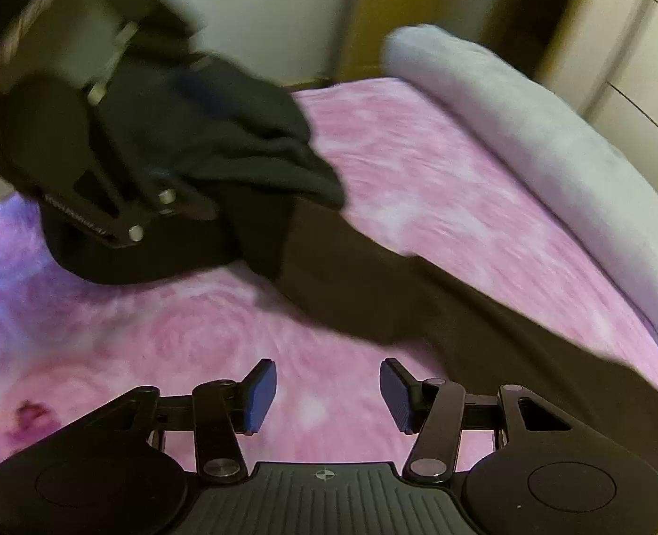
the spot at pixel column 293, row 114 camera depth ... 16 inches.
the spot at pixel column 215, row 231 camera depth ... 12 inches.
the spot at pixel column 334, row 430 camera depth ... 10 inches.
the spot at pixel column 585, row 341 camera depth ... 14 inches.
the spot at pixel column 195, row 477 camera depth ... 2 inches.
the spot at pixel column 210, row 347 camera depth ... 10 inches.
the spot at pixel column 585, row 341–the spot at pixel column 215, row 231 distance ... 19 inches.
the spot at pixel column 185, row 326 camera range ... 11 inches.
